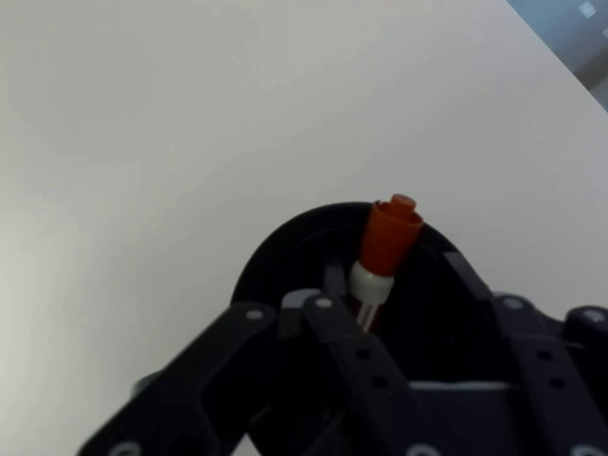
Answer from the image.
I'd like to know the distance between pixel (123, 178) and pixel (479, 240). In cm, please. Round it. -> About 22 centimeters
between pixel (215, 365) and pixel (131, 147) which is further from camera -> Pixel (131, 147)
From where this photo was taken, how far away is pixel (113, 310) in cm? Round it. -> About 23 centimeters
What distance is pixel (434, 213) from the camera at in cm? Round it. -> About 29 centimeters
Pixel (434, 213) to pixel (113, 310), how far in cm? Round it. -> About 19 centimeters
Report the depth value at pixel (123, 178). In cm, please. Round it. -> About 25 centimeters
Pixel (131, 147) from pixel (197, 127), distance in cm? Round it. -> About 4 centimeters
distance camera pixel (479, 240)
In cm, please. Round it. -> About 30 centimeters
